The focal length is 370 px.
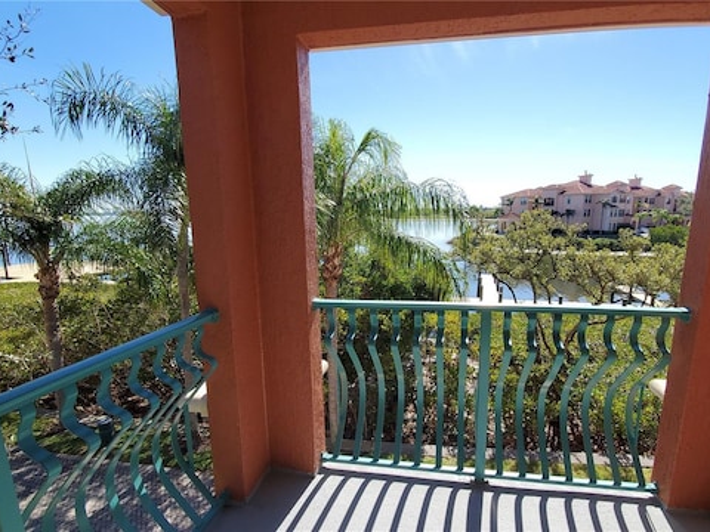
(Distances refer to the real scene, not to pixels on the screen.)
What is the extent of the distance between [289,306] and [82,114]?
212 inches

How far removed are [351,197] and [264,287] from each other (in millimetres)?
4128

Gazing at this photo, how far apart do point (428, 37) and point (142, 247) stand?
19.6ft

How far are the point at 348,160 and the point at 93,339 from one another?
751 centimetres

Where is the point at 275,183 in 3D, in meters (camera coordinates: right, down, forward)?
(-0.40, -0.43, 1.97)

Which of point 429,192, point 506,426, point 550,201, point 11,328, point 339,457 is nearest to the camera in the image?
point 339,457

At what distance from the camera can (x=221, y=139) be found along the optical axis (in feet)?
5.73

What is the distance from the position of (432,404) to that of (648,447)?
407 cm

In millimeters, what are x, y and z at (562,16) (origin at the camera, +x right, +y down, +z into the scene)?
(955, -1142, 1611)

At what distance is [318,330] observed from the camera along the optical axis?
7.20 ft

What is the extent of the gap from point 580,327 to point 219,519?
6.92ft

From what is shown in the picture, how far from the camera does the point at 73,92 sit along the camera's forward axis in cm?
545

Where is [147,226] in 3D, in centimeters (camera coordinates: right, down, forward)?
(-308, -59, 593)

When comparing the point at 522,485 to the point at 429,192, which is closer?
the point at 522,485

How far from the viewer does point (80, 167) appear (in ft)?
20.5

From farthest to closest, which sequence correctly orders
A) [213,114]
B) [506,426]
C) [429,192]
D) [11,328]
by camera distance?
[11,328]
[506,426]
[429,192]
[213,114]

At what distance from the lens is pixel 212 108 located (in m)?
1.72

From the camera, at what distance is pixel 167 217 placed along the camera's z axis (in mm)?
5914

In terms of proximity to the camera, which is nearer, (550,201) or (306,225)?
(306,225)

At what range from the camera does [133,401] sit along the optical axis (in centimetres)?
936

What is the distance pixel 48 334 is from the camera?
764 cm

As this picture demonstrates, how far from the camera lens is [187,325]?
170cm

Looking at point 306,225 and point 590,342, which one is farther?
point 590,342
